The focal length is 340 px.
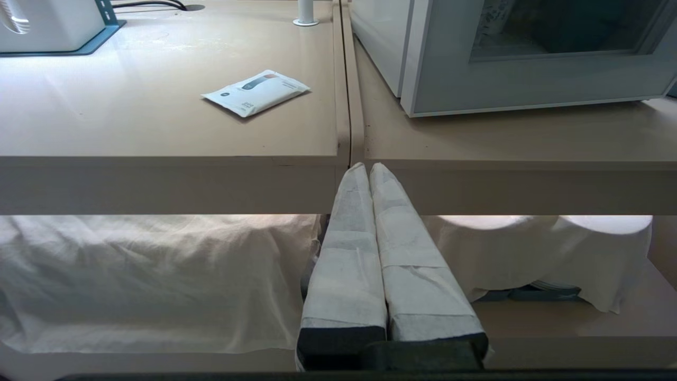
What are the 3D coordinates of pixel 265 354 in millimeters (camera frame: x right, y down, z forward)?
(-158, 347, 761)

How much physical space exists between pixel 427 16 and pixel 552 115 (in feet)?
0.81

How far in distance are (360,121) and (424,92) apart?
0.09 meters

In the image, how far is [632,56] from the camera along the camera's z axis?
43.8 cm

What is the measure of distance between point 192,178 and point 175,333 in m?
0.49

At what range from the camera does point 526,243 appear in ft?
2.26

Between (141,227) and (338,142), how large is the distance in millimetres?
545

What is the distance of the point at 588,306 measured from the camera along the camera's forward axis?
80.2 cm

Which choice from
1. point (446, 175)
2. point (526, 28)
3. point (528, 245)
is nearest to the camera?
point (446, 175)

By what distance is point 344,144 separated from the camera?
38.7 cm

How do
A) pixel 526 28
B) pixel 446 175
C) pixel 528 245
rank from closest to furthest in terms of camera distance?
pixel 446 175
pixel 526 28
pixel 528 245

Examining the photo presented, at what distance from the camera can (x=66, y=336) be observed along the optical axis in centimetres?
73.6

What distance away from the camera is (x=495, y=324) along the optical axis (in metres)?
0.77

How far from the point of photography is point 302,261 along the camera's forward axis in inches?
28.18

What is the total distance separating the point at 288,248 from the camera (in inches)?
27.47

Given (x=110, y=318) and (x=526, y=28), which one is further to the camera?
(x=110, y=318)

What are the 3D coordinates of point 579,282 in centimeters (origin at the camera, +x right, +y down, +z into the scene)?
(52.0, 18.5, 74.4)

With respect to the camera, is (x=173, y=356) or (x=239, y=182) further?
(x=173, y=356)

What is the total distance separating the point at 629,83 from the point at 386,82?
12.77 inches

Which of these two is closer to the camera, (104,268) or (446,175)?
(446,175)

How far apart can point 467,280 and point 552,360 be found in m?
0.33

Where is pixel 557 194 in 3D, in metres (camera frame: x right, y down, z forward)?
(0.283, -0.003, 0.446)

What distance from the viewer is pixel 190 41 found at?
661 millimetres
